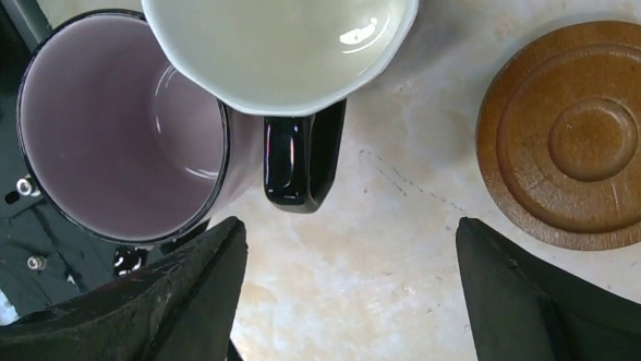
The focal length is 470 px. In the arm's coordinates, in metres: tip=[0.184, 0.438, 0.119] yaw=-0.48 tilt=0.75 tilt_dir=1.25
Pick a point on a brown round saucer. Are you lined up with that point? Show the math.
Brown round saucer: at (599, 135)
Where the gripper would land, going straight down: (385, 174)
Gap right in the picture ~ 0.103 m
Gap up in the picture ~ 0.023 m
Picture right, in the arm's axes = (cos(yaw), sin(yaw)) = (cos(-0.48), sin(-0.48)) = (0.887, -0.462)
Picture up, in the arm's axes = (-sin(yaw), cos(yaw)) = (0.462, 0.887)
Move = gap right * picture right + gap up * picture up = 0.103 * (0.887, -0.462) + 0.023 * (0.462, 0.887) = (0.102, -0.027) m
Target = tip + move = (0.184, 0.438) + (0.102, -0.027) = (0.286, 0.411) m
Length of the move = sqrt(0.102**2 + (-0.027)**2) = 0.106 m
Lined up (within 0.02 m)? 0.106 >= 0.02, so no
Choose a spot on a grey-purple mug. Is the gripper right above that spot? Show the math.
Grey-purple mug: at (143, 153)
Where the gripper would land, going straight down: (385, 174)
Gap right in the picture ~ -0.122 m
Gap up in the picture ~ 0.011 m
Picture right, in the arm's axes = (cos(yaw), sin(yaw)) = (cos(-0.48), sin(-0.48)) = (0.887, -0.462)
Picture up, in the arm's axes = (-sin(yaw), cos(yaw)) = (0.462, 0.887)
Move = gap right * picture right + gap up * picture up = -0.122 * (0.887, -0.462) + 0.011 * (0.462, 0.887) = (-0.103, 0.066) m
Target = tip + move = (0.184, 0.438) + (-0.103, 0.066) = (0.081, 0.504) m
Length of the move = sqrt((-0.103)**2 + 0.066**2) = 0.122 m
Lined up (within 0.02 m)? 0.122 >= 0.02, so no
